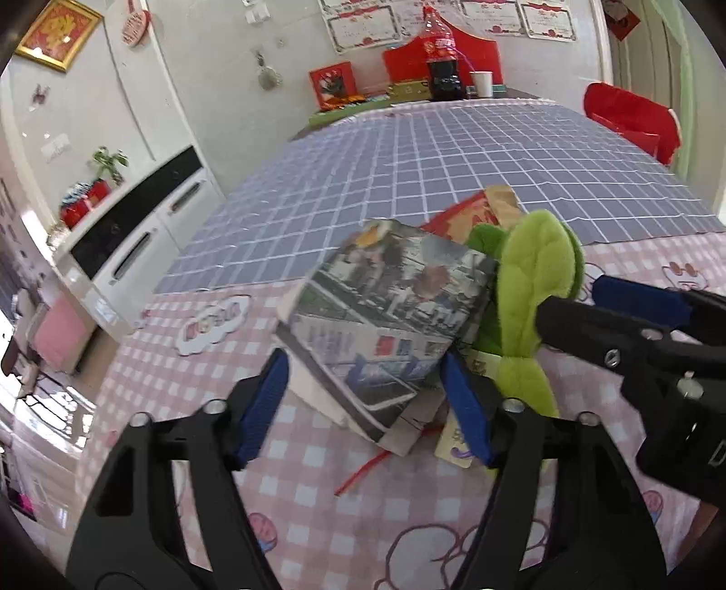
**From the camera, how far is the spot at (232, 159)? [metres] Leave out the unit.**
1.25

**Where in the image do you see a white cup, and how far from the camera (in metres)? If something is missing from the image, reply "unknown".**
(482, 84), 0.69 m

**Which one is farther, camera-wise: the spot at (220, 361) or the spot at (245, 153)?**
spot at (245, 153)

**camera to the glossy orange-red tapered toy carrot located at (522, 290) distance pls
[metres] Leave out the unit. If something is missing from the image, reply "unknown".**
unknown

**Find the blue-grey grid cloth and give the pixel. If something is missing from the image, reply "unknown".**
(453, 159)

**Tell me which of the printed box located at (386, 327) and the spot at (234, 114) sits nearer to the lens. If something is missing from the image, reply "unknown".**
printed box located at (386, 327)

